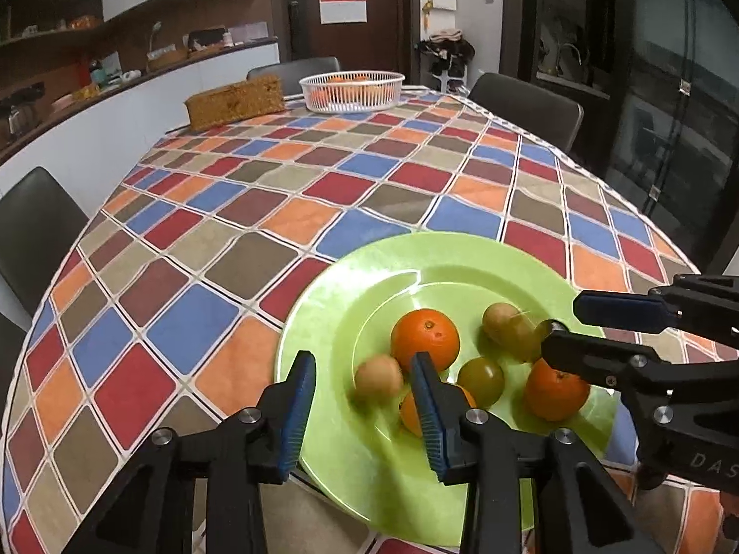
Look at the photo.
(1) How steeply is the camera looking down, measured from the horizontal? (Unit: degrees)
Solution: around 45°
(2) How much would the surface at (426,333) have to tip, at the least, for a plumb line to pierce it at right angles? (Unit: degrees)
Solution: around 14°
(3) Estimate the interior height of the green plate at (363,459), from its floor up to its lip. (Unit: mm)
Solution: around 16 millimetres
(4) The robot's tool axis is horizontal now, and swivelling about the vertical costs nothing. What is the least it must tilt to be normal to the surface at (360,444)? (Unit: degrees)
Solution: around 69°
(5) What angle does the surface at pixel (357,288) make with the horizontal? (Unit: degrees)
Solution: around 17°
